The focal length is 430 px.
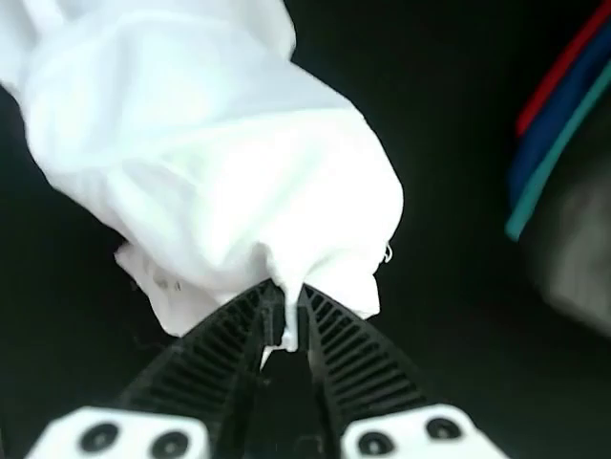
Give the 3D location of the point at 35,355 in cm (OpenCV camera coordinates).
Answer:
(-17.2, 8.5, 28.2)

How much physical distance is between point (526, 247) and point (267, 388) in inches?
6.97

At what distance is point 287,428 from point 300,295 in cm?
19.6

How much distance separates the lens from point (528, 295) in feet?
0.91

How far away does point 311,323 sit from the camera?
0.366 feet

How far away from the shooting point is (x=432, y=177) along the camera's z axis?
0.26 metres

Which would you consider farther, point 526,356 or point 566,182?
point 526,356

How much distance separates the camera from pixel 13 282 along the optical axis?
272mm

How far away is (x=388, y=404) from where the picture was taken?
0.278ft

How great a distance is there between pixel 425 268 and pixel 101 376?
21.9cm

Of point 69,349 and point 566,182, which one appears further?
point 69,349

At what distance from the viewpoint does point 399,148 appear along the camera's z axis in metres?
0.26

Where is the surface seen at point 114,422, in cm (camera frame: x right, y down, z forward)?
(-3.2, 3.4, 7.5)

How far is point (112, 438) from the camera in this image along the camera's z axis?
2.87 inches

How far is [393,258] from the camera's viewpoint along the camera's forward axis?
270 millimetres

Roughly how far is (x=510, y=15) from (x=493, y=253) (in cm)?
13.9

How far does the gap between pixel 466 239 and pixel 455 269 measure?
20 mm

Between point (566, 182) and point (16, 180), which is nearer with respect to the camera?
point (566, 182)

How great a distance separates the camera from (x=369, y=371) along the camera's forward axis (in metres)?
0.09

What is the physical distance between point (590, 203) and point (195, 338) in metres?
0.18

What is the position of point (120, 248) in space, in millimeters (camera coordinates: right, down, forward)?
(-110, 15, 267)
